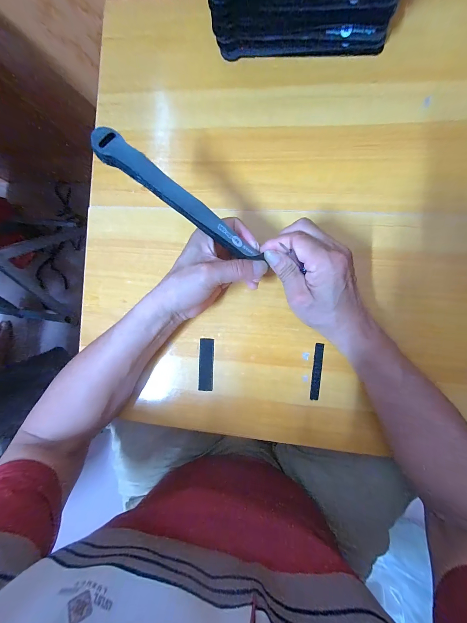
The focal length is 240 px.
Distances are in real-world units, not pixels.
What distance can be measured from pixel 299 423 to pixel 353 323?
15.8 centimetres

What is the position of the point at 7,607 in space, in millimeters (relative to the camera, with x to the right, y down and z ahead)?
(-152, 198, 164)

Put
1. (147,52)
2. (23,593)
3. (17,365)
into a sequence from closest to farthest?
(23,593)
(147,52)
(17,365)

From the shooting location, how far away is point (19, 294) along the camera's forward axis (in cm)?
96.0

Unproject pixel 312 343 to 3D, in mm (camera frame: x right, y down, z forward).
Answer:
(102, 41, 312)

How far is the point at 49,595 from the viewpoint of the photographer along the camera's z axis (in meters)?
0.17

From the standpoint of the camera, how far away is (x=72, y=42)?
42.3cm

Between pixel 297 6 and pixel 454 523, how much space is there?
0.58 metres

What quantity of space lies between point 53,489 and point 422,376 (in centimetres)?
39.6

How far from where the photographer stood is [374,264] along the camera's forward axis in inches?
11.97

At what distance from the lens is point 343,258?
21.3 cm

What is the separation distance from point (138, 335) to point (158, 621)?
0.23 m

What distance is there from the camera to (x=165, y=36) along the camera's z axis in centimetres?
35.4

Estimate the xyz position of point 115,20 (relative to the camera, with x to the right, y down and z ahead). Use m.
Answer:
(-0.170, -0.420, 0.352)

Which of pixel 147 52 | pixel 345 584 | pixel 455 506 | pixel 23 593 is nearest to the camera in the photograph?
pixel 23 593

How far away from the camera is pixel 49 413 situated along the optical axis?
278mm

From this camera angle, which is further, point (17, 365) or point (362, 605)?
point (17, 365)

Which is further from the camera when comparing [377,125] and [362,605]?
[377,125]

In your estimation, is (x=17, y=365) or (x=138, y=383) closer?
(x=138, y=383)

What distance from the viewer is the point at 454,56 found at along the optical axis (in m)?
0.29

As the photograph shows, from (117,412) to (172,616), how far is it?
0.20 m

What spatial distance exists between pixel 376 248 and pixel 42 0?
2.049 feet

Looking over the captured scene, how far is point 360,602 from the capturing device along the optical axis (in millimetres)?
203
